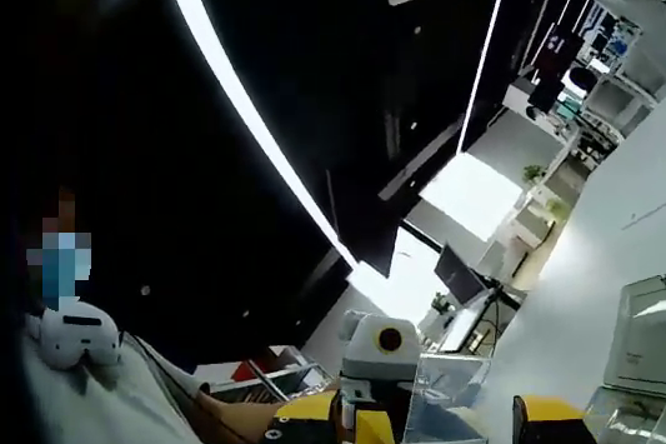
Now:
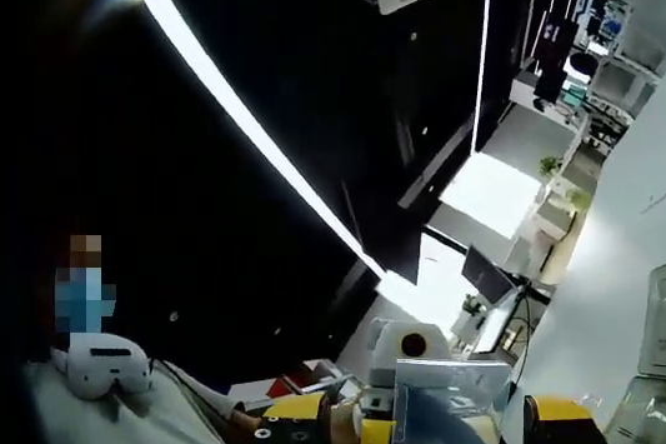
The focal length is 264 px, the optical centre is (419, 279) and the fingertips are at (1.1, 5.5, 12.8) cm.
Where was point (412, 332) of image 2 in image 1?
[389, 326]
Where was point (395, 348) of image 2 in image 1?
[372, 341]
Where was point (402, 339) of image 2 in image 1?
[380, 333]
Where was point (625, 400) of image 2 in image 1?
[588, 411]
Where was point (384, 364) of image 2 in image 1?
[363, 356]
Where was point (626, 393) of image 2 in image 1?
[590, 403]
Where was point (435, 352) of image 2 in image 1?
[410, 347]
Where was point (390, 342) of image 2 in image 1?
[367, 334]
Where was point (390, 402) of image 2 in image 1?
[370, 393]
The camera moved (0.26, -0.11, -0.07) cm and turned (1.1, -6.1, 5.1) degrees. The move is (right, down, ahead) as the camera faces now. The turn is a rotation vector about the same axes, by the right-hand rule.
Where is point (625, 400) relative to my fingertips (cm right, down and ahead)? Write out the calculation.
Same point in image 1: (588, 411)
Lens distortion: too large to triangulate
Depth ≈ 19.0 cm
Right of the camera ≈ 21.5 cm
Down from the camera ≈ 12.7 cm
From the fingertips = (right, down, depth) - fingertips = (21.5, 12.7, 19.0) - (1.1, 5.5, 12.8) = (20.4, 7.2, 6.2) cm
If I closed now, would that point be between the fingertips? no
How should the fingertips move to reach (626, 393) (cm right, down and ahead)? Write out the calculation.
Same point in image 1: (590, 403)
Lens distortion: too large to triangulate
Depth ≈ 19.3 cm
Right of the camera ≈ 21.8 cm
Down from the camera ≈ 12.0 cm
From the fingertips = (right, down, depth) - fingertips = (21.8, 12.0, 19.3) - (1.1, 5.5, 12.8) = (20.7, 6.5, 6.5) cm
If I closed now, would that point be between the fingertips? no
